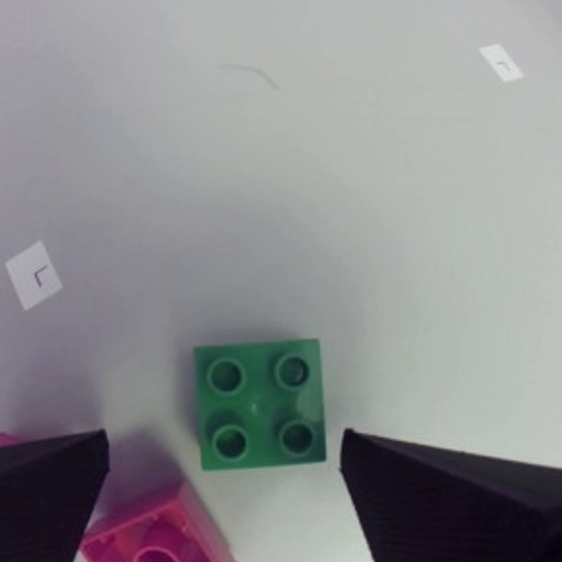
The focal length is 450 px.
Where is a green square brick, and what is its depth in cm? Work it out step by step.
Pixel: (258, 406)
Edge pixels: (255, 341), (264, 468)
Size in pixels = √((264 − 255)² + (468 − 341)²) = 127 px
Real size ≈ 3.2 cm
Distance from the camera = focal length × real size ÷ size in pixels = 450 × 3.2 ÷ 127 = 11.3 cm
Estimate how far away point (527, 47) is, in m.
0.136
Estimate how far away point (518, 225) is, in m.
0.129
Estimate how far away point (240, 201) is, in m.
0.131
